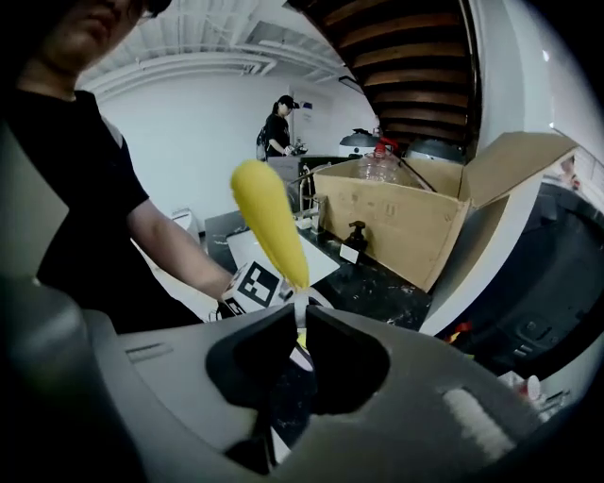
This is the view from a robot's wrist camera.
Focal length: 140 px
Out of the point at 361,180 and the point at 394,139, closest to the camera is the point at 361,180.
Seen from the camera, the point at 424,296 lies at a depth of 324 mm.
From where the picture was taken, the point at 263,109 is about 1817 mm away.
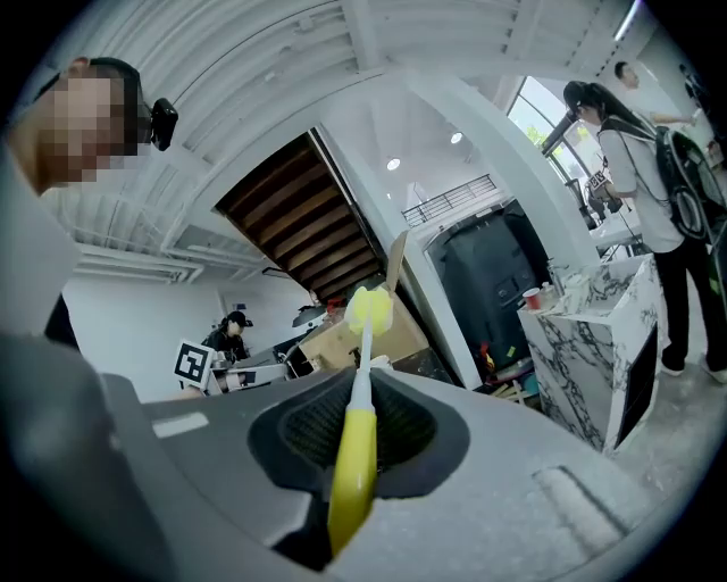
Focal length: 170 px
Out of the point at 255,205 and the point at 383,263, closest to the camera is the point at 255,205.
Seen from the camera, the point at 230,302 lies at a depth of 2513 mm.
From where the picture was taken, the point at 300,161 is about 1410 mm away.
